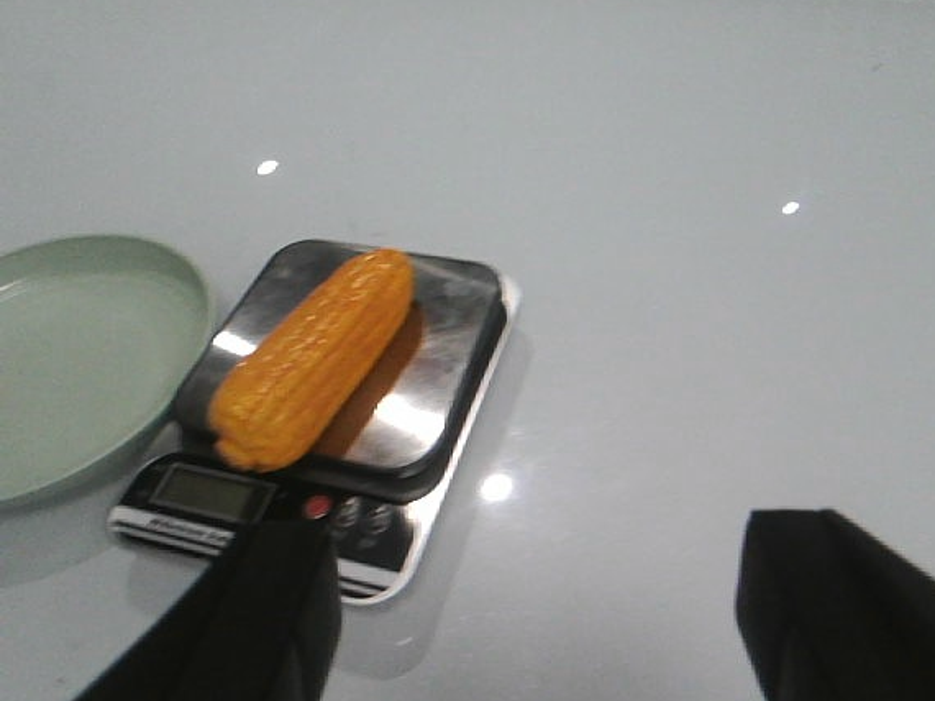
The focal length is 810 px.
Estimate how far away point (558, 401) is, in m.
0.421
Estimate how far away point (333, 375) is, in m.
0.357
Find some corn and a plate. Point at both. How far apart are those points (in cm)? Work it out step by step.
Corn: at (271, 407), depth ≈ 33.4 cm
Plate: at (107, 316), depth ≈ 47.8 cm
Difference across the image ≈ 14.7 cm
Depth difference = 47.8 - 33.4 = 14.4 cm
Total distance = sqrt(difference across the image^2 + depth difference^2) = sqrt(14.7^2 + 14.4^2) = 20.6 cm
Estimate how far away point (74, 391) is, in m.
0.440
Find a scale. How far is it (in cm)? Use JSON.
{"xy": [378, 471], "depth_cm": 35.6}
